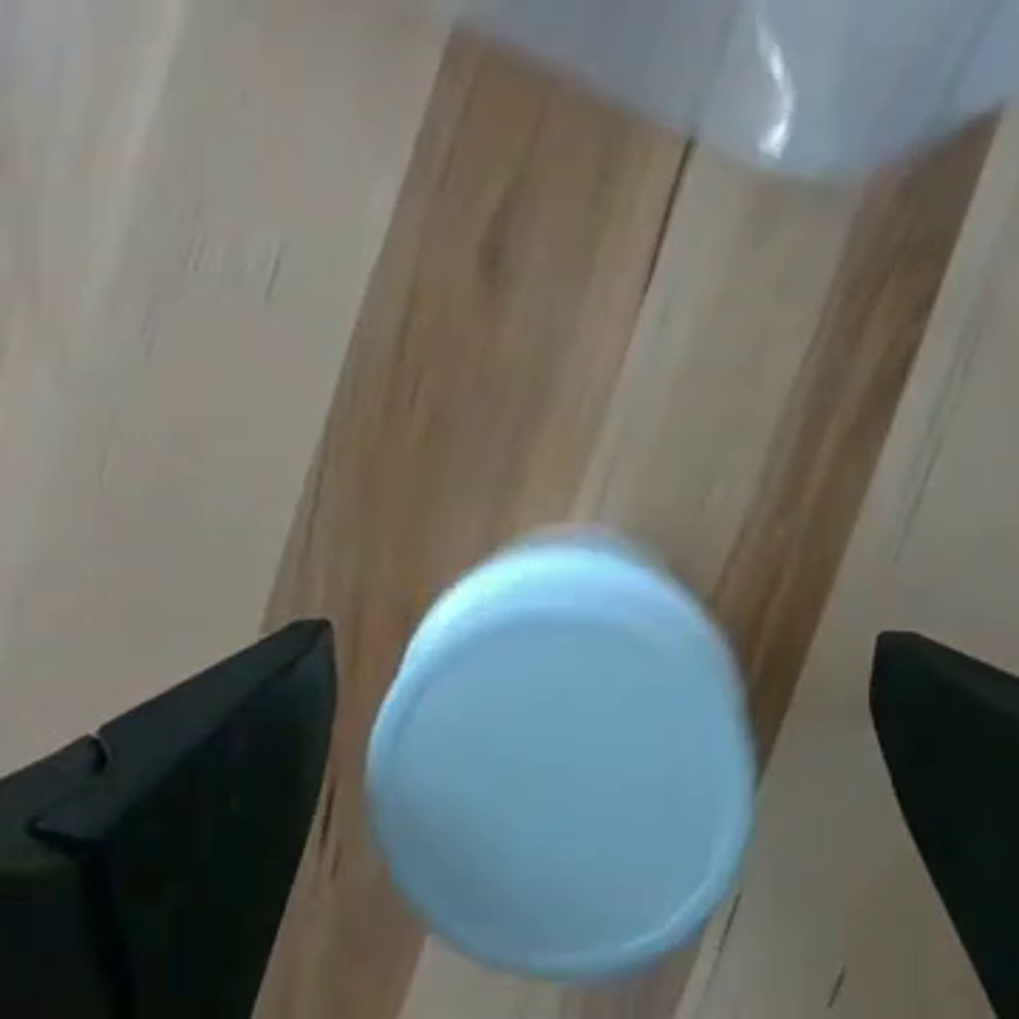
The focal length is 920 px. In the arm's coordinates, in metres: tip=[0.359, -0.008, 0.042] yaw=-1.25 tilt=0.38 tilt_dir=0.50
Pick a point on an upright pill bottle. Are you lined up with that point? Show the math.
Upright pill bottle: pixel (564, 751)
Spot straight below the gripper: (619, 676)
Offset right in the image ≈ -0.005 m
Offset up in the image ≈ -0.003 m
Image right, in the arm's axes = (cos(yaw), sin(yaw)) = (cos(-1.25), sin(-1.25)) = (0.315, -0.949)
Image up, in the arm's axes = (-sin(yaw), cos(yaw)) = (0.949, 0.315)
Move = offset right × image right + offset up × image up = -0.005 × (0.315, -0.949) + (-0.003) × (0.949, 0.315) = (-0.004, 0.004) m
Goal = tip + move = (0.359, -0.008) + (-0.004, 0.004) = (0.355, -0.004) m
Length of the move = √((-0.004)² + 0.004²) = 0.006 m
Lined up (within 0.02 m)? 0.006 < 0.02, so yes
